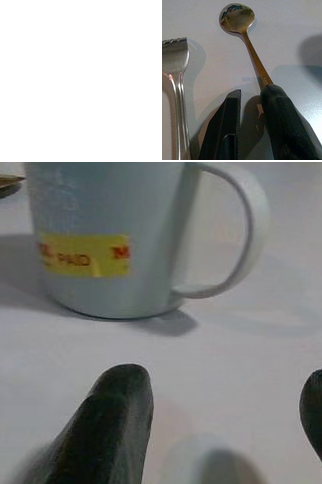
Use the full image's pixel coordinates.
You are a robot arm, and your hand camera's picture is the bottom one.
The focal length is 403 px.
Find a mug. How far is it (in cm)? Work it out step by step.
Pixel: (117, 223)
Opposite edges: (32, 217), (269, 217)
Apparent size = 269 - 32 = 237 px
True size ≈ 9.2 cm
Depth = focal length × true size / apparent size = 403 × 9.2 / 237 = 15.6 cm
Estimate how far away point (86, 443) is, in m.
0.068
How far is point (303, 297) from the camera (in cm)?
21.4
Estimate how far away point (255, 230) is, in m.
0.144
